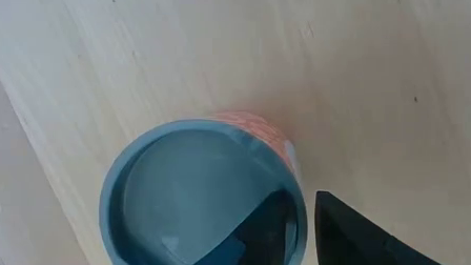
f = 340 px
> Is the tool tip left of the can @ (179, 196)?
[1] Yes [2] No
2
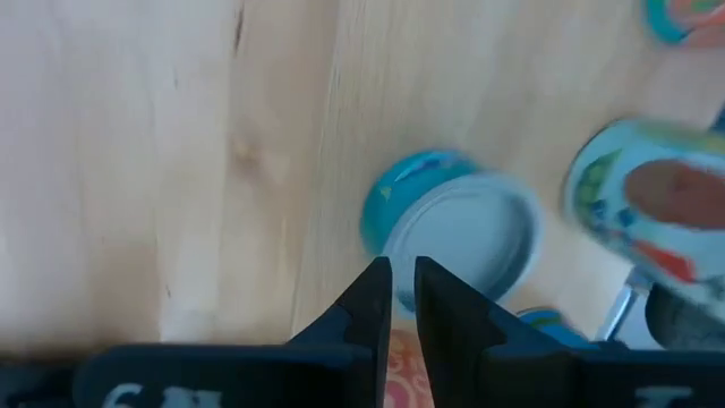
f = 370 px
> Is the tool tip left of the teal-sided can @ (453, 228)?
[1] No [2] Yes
2
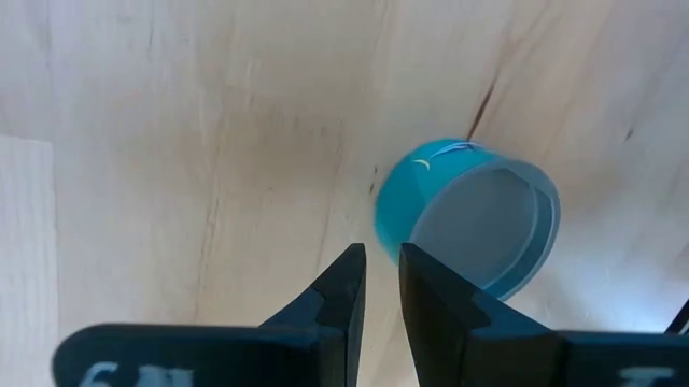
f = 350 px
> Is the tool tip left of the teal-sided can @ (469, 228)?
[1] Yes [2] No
1
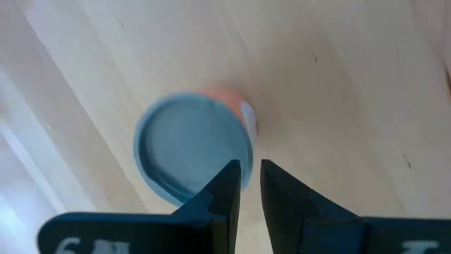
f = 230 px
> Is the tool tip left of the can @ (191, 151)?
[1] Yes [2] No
2
